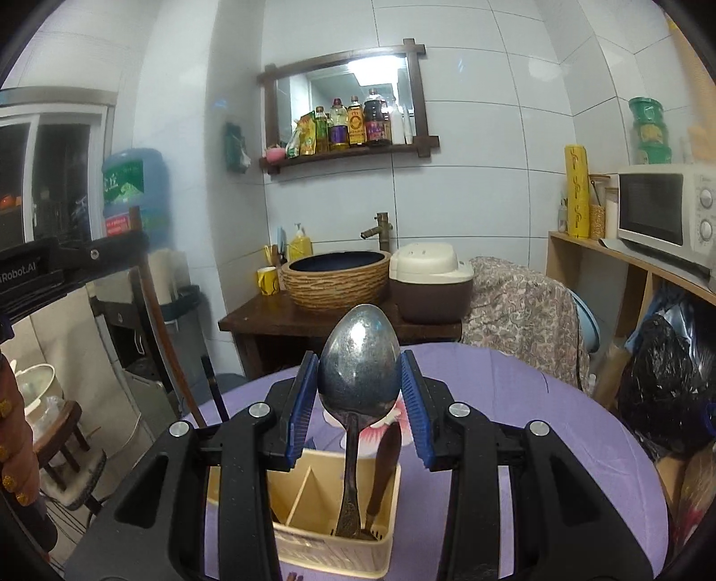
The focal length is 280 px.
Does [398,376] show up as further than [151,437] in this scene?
No

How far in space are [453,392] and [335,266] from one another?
0.736 meters

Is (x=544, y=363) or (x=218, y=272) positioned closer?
(x=544, y=363)

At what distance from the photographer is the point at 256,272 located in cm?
112.4

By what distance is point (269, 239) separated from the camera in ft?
4.018

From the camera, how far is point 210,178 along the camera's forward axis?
80.7 centimetres

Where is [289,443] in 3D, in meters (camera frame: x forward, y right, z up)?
(0.066, -0.019, -0.043)

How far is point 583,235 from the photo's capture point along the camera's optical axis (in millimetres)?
766

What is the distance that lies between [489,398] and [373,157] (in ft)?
3.247

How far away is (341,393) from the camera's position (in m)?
0.107

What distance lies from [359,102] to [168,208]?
866 mm

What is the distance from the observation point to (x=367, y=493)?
0.175 metres

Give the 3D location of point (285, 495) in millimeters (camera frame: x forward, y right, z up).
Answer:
(194, -67, -191)

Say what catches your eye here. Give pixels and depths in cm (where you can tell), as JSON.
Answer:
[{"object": "brown wooden-handled utensil", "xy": [386, 465], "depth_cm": 15.4}, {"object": "purple flowered worktop", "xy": [560, 429]}]

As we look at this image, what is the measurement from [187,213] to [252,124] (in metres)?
0.519

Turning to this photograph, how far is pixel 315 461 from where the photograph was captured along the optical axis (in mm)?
180

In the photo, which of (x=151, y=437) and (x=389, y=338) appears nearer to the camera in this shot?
(x=389, y=338)

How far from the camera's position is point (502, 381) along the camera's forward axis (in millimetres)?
423
